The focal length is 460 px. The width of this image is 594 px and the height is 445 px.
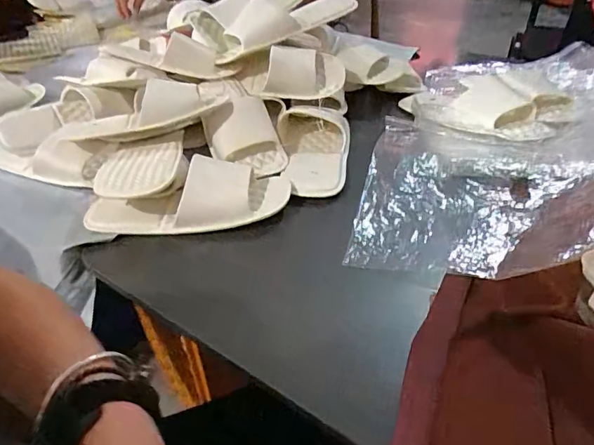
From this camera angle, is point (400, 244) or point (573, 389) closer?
point (573, 389)

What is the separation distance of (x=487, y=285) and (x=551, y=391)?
0.11 metres

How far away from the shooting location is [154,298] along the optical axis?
53.3 centimetres

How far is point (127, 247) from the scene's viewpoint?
22.25 inches

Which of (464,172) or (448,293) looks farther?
(464,172)

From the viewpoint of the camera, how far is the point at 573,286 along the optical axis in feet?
1.39

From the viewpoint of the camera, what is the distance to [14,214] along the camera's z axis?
62.5 cm

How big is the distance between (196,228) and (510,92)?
544 mm

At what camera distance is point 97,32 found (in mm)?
1289

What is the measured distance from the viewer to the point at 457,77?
98.5cm

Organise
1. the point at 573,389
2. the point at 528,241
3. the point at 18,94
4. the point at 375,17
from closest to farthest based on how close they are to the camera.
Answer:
the point at 573,389, the point at 528,241, the point at 18,94, the point at 375,17

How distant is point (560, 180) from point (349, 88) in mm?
435

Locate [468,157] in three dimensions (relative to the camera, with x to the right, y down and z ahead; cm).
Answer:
(24.0, -9.1, 64.5)

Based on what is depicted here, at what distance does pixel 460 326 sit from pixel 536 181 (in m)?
0.26

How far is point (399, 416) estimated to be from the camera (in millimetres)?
427

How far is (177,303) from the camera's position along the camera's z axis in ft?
1.74

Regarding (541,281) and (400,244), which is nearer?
(541,281)

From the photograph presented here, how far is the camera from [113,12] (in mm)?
1358

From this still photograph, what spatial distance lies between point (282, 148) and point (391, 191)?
0.18 meters

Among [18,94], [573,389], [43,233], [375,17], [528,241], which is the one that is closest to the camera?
[573,389]

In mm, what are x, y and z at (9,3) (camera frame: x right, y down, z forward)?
(-831, -632, 1336)

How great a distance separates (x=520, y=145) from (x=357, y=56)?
35.1cm

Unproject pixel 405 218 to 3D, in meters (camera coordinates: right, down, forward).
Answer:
(0.136, -0.005, 0.581)
